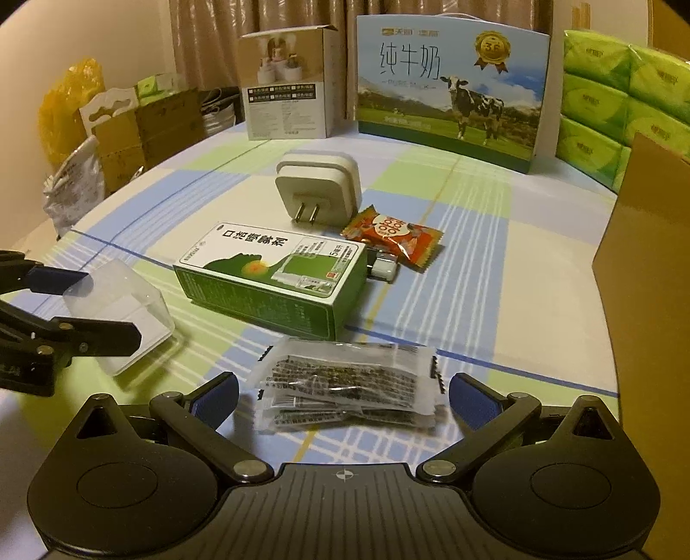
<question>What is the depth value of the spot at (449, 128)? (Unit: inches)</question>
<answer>The image puts the spot at (449, 128) at a depth of 15.1 inches.</answer>
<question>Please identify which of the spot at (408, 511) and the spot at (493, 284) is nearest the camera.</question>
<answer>Of the spot at (493, 284) and the spot at (408, 511), the one nearer the lens is the spot at (408, 511).</answer>
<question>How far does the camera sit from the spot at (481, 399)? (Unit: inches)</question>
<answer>Measured from the camera, the spot at (481, 399) is 4.0 inches away.</answer>
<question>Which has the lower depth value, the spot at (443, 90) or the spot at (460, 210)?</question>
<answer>Comparing the spot at (443, 90) with the spot at (460, 210), the nearer to the camera is the spot at (460, 210).</answer>
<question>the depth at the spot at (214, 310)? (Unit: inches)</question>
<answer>From where the picture was taken, the spot at (214, 310) is about 7.9 inches away.</answer>
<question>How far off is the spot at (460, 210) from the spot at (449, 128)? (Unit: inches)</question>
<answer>A straight line from the spot at (449, 128) to the spot at (460, 210) would be 7.2 inches long.</answer>
